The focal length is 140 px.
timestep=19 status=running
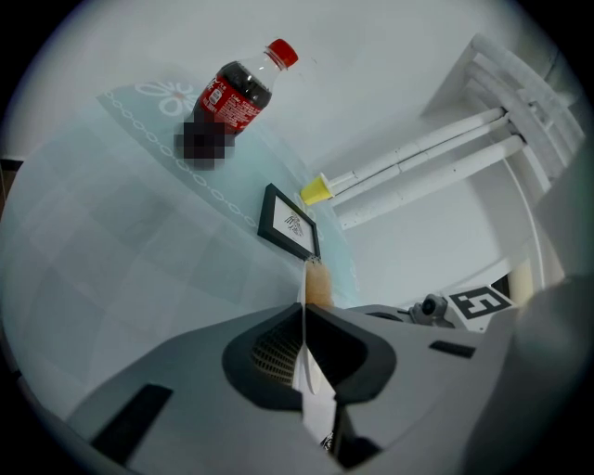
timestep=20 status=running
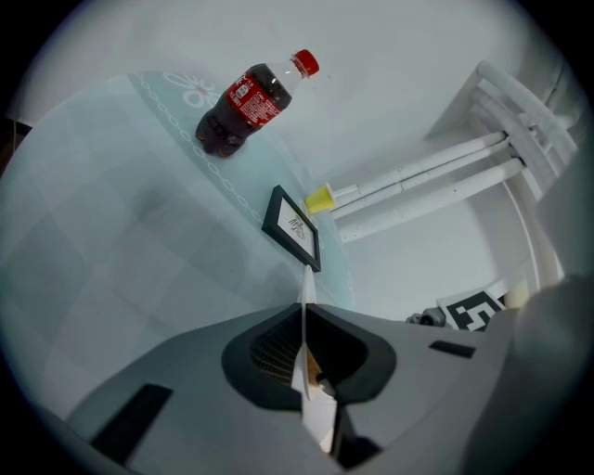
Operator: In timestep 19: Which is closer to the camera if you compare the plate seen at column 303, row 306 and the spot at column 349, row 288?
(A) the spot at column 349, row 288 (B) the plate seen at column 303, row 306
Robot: B
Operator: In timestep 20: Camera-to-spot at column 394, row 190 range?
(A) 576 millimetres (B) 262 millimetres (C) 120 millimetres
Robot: A
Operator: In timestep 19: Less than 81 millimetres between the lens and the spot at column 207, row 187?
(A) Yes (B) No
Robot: B
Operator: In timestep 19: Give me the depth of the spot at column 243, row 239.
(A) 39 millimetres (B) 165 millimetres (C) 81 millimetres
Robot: B
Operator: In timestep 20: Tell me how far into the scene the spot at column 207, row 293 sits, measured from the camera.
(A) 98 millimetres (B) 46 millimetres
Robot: A
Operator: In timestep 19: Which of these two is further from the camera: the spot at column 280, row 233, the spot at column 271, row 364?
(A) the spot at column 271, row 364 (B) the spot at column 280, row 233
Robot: B
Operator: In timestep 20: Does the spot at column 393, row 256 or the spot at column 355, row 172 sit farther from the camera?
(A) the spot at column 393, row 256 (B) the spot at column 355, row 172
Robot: B
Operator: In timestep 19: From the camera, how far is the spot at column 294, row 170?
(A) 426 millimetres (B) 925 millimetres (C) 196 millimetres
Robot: A
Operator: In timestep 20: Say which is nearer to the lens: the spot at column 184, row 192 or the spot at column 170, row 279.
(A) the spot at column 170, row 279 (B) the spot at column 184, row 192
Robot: A
